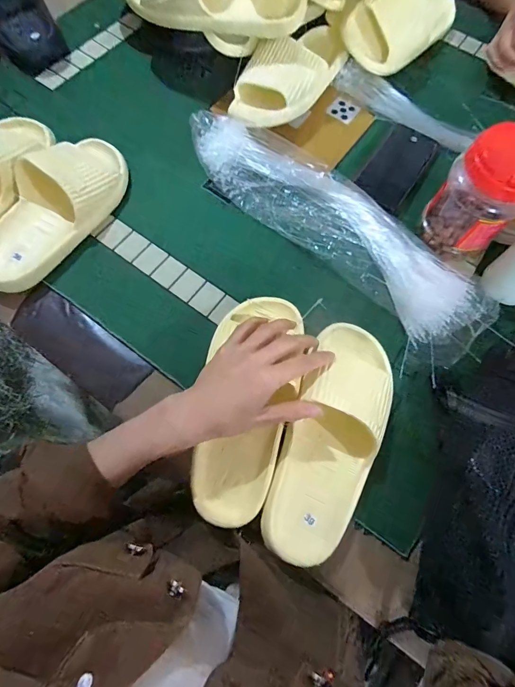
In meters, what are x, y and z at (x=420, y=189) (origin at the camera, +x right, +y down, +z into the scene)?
(0.236, -0.222, 0.528)

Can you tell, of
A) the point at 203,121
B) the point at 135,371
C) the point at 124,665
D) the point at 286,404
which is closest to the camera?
the point at 124,665

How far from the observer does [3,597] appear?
0.694 ft

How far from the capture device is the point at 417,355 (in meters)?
0.432

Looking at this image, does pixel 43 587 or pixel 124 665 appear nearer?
pixel 124 665

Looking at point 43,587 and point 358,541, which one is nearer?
point 43,587

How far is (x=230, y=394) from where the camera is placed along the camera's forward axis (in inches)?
13.28

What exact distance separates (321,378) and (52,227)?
37.8 cm

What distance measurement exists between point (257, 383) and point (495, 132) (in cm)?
35.5

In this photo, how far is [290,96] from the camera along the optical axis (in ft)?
1.677

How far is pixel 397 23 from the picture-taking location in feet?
1.812

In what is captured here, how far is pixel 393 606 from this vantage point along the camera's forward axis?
35.6 cm

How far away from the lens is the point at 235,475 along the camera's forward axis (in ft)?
1.233

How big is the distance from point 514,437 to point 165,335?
0.411 metres

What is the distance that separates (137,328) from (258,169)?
26.7 centimetres

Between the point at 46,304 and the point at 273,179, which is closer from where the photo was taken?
the point at 46,304

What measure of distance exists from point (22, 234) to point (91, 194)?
9.7 cm

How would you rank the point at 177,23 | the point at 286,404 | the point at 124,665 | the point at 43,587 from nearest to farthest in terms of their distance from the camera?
the point at 124,665
the point at 43,587
the point at 286,404
the point at 177,23

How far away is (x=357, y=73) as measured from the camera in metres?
0.576

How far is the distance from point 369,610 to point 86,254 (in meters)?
0.510

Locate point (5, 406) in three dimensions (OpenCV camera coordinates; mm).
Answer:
(-464, 117, 674)

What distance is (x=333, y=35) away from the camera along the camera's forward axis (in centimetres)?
59.1

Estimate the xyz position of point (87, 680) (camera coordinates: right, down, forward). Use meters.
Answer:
(-0.084, 0.166, 0.180)
